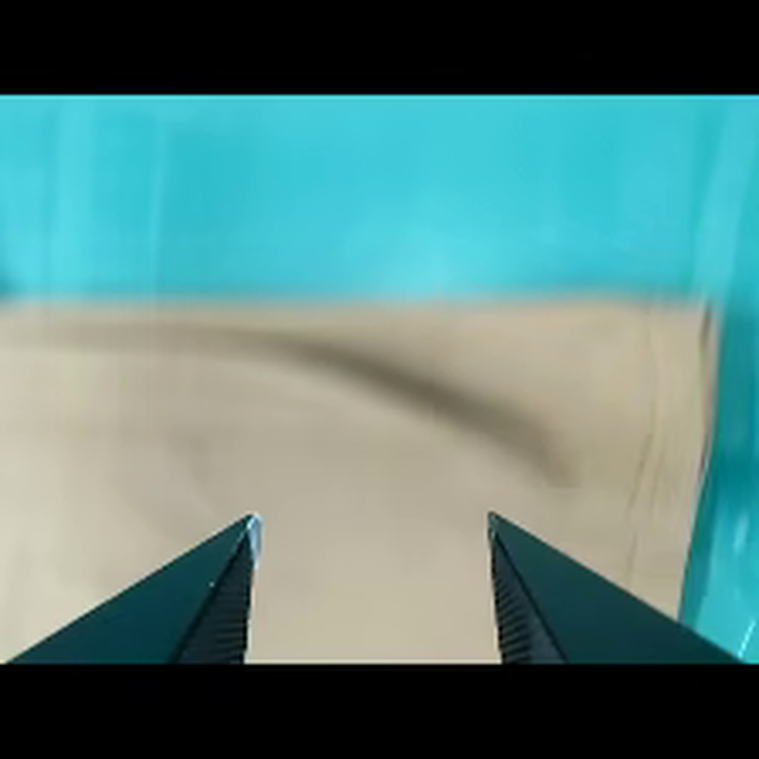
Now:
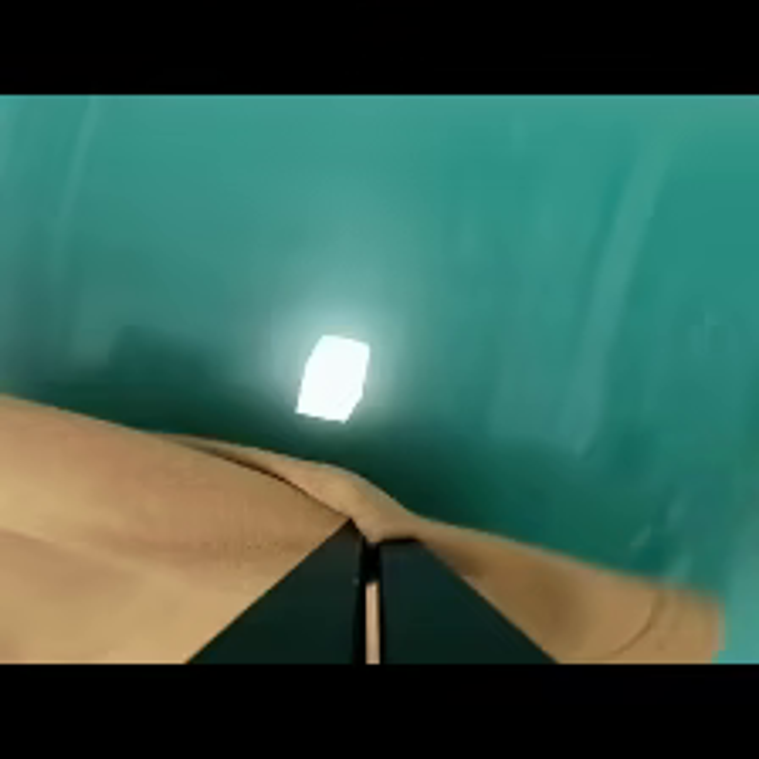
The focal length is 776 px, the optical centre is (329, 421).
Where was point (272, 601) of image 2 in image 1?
on the gripper
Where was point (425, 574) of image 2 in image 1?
on the gripper
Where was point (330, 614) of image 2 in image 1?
on the gripper
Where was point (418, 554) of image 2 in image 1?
on the gripper
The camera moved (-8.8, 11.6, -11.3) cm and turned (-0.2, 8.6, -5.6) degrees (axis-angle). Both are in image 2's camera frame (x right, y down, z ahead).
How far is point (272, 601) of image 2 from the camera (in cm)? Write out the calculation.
In image 1: it moves with the camera, so can't triangulate
Depth by eye ≈ 12.2 cm
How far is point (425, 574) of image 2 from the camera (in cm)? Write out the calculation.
In image 1: it moves with the camera, so can't triangulate
Depth by eye ≈ 13.6 cm
